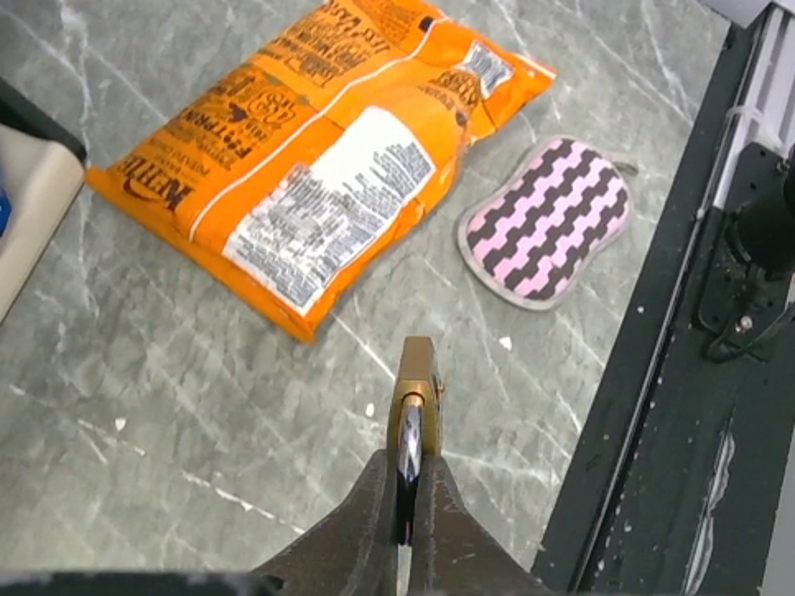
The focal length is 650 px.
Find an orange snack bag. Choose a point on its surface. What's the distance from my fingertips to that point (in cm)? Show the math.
Where the fingertips would meet: at (416, 469), depth ≈ 14.9 cm
Orange snack bag: at (306, 162), depth ≈ 40.6 cm
Forward = object depth − fingertip depth = 40.6 − 14.9 = 25.7 cm
Right of the fingertips ≈ -7.9 cm
Down from the fingertips ≈ -16.3 cm
Total distance = √(forward² + right² + down²) = √(25.7² + (-7.9)² + (-16.3)²) = 31.4 cm
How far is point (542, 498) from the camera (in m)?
0.416
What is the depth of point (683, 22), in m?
0.593
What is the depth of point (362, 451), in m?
0.393
